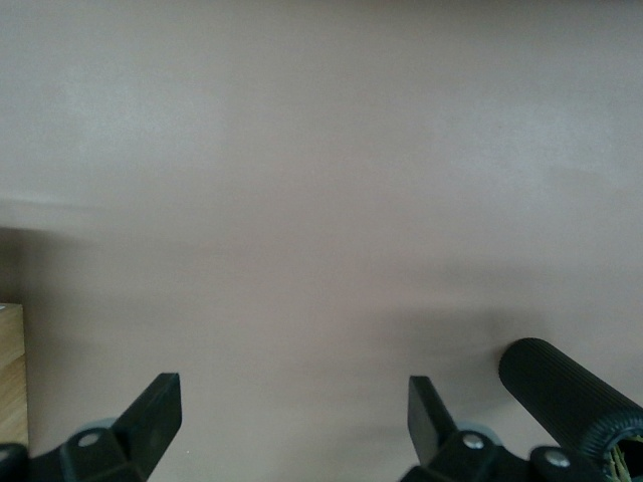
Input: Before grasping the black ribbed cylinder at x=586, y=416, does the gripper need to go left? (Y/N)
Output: N.
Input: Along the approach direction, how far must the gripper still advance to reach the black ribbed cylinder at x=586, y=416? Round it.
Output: 0.24 meters from the fingertips.
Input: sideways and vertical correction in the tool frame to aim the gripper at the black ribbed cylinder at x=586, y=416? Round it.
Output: The gripper should go 0.30 meters to the right and 0.16 meters down.
